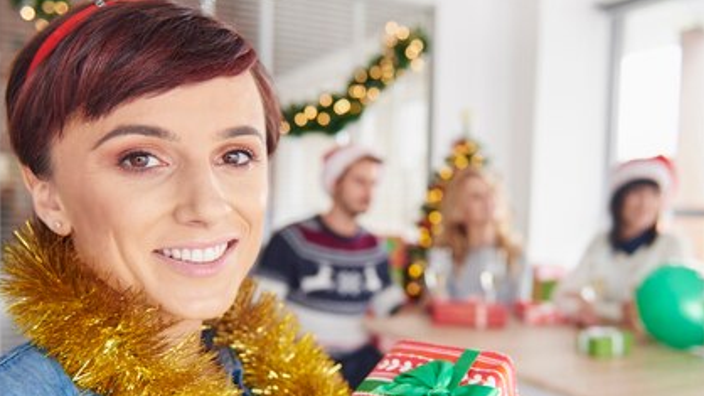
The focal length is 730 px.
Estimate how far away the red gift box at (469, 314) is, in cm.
271.9
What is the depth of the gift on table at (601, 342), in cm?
224.0
